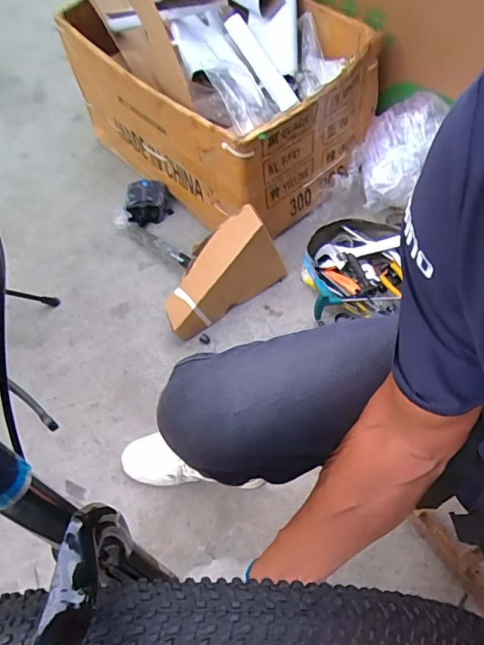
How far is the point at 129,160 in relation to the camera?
128.9 cm

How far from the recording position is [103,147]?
4.372 ft

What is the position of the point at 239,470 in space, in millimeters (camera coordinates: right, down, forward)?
(-2, 136, 406)

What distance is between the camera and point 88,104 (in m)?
1.243

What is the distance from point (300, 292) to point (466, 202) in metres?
0.860

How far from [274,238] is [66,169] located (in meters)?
0.613

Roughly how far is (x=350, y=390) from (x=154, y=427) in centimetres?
60.1

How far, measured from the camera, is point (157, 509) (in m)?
0.838

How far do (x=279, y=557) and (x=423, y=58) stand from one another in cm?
109.0

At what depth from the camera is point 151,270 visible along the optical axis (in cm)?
111.4

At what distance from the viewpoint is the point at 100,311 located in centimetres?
107.0

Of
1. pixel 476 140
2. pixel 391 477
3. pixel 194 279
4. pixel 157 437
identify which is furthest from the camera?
pixel 194 279

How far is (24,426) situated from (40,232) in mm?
516

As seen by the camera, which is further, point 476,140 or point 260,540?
point 260,540

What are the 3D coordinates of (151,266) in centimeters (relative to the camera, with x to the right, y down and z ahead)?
(-21.0, -12.7, 111.9)

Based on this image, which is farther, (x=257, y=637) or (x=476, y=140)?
(x=257, y=637)

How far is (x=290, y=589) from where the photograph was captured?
0.268m

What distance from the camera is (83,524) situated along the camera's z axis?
25.8 cm

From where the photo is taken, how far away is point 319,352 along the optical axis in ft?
1.354

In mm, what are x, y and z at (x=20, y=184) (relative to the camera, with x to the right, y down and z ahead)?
(-586, -360, 1322)

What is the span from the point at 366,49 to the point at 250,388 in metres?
0.862

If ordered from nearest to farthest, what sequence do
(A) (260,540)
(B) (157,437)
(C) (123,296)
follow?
1. (A) (260,540)
2. (B) (157,437)
3. (C) (123,296)

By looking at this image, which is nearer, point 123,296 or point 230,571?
point 230,571
